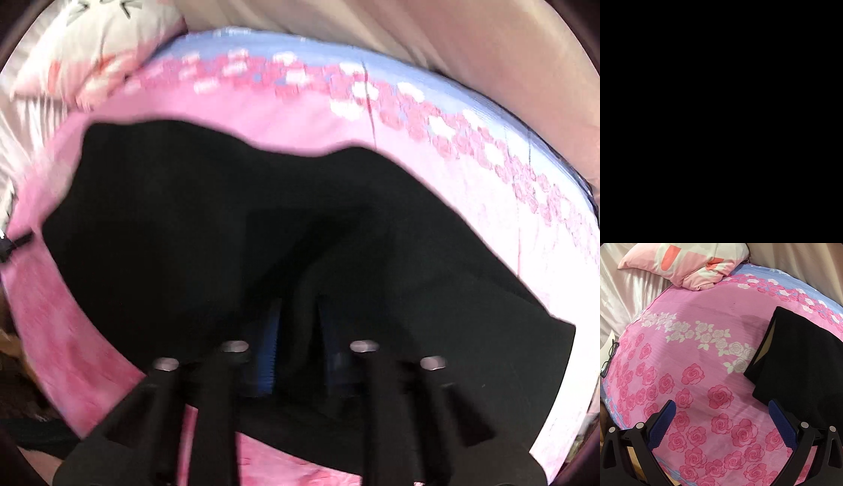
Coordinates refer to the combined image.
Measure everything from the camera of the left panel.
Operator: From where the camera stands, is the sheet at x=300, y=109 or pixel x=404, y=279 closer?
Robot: Going with pixel x=404, y=279.
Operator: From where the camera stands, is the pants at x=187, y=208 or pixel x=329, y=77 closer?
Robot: Going with the pants at x=187, y=208.
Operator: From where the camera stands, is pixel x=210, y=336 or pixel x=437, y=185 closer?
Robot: Going with pixel x=210, y=336.
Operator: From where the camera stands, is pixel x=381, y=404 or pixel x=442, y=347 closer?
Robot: Going with pixel x=381, y=404.
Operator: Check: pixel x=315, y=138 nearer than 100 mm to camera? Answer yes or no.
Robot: no
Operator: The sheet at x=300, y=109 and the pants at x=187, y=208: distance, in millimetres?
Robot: It comes to 159 mm.
